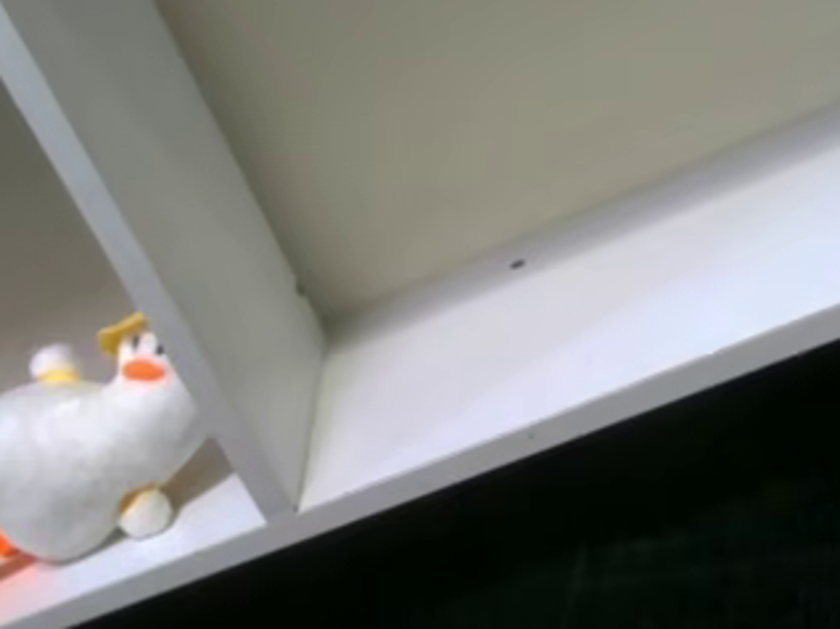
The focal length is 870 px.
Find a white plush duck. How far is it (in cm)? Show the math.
Position in the image: (77, 447)
Edges: (8, 391), (73, 559)
Apparent span = √((73 − 8)² + (559 − 391)²) = 180 px
True span ≈ 7.5 cm
Distance from the camera = focal length × true span / apparent span = 870 × 7.5 / 180 = 36.2 cm
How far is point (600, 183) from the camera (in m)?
0.470
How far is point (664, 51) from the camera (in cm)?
44.0
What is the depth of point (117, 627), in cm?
49.0
